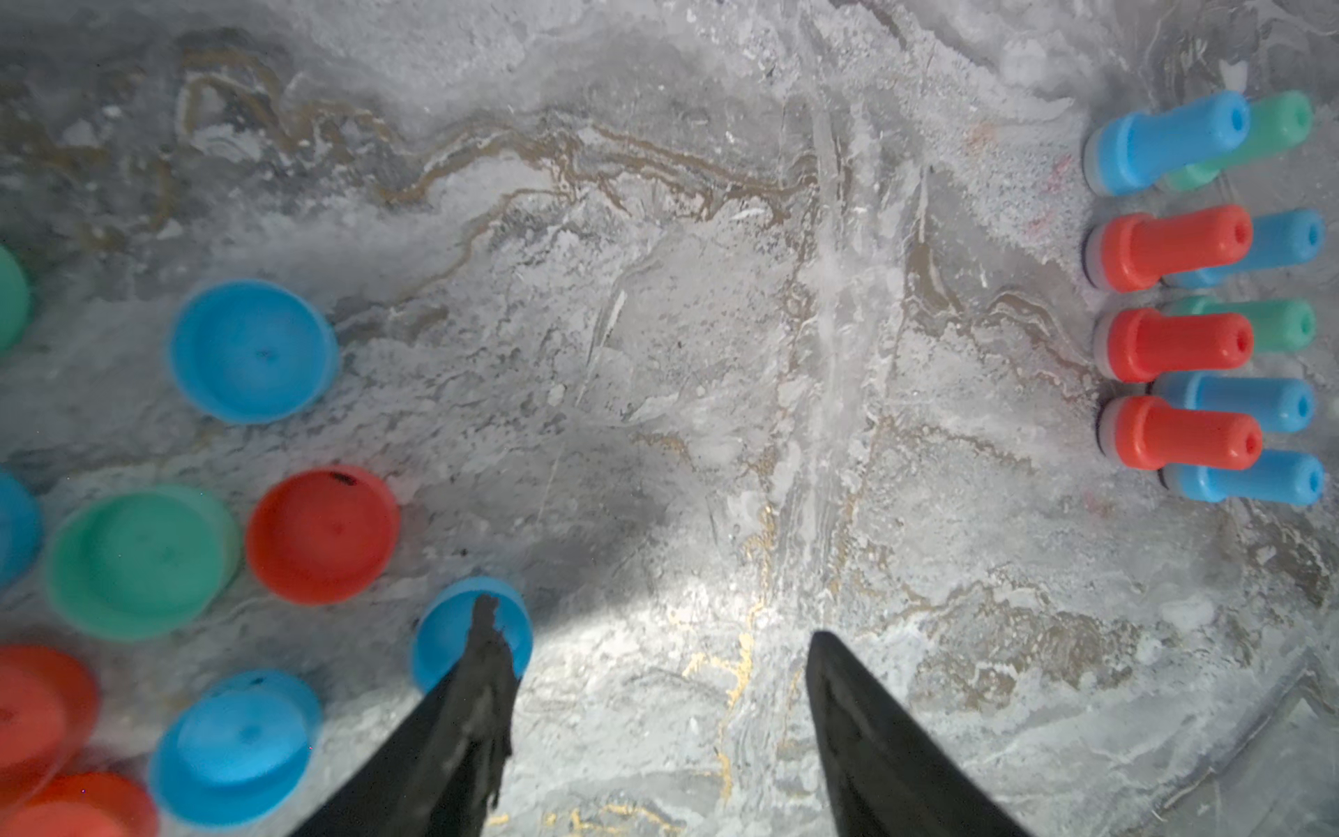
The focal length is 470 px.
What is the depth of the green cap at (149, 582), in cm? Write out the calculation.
Actual span: about 2.6 cm
Endpoints: (121, 494), (165, 632)
Span in pixels = sqrt((165 - 121)^2 + (632 - 494)^2) = 145 px
Distance from the camera = focal length * actual span / span in pixels = 470 * 2.6 / 145 = 8.4 cm
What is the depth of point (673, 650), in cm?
13.0
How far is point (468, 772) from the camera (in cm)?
7.1
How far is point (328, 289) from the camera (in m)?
0.102
